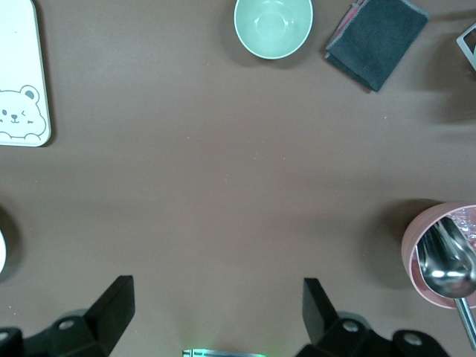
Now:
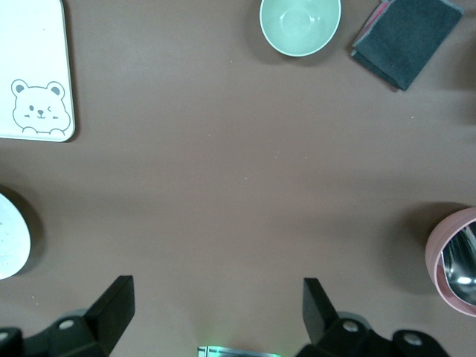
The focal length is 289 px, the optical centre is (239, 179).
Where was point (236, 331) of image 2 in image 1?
[221, 332]
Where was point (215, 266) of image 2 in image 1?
[197, 268]
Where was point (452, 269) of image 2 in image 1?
[426, 263]
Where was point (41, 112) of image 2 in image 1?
[15, 117]
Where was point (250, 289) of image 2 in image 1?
[233, 290]
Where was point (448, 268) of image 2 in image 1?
[423, 263]
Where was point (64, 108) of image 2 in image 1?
[39, 113]
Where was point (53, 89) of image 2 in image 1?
[27, 93]
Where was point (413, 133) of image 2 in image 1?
[387, 133]
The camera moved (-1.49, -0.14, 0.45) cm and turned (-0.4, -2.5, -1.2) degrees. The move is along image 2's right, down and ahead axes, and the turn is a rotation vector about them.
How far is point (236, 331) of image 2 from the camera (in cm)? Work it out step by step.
Match in image 1: (221, 332)
Lens distortion: small
Without the rotation = (221, 332) rotated by (0.4, 2.5, 1.2) degrees = (231, 329)
Parallax in x = 231 − 236 = -5 px, too small to triangulate
Depth ≈ 64.5 cm
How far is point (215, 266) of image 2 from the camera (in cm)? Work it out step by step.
Match in image 1: (197, 268)
Lens distortion: small
Without the rotation = (197, 268) rotated by (0.4, 2.5, 1.2) degrees = (208, 265)
Parallax in x = 208 − 215 = -7 px, too small to triangulate
Depth ≈ 60.7 cm
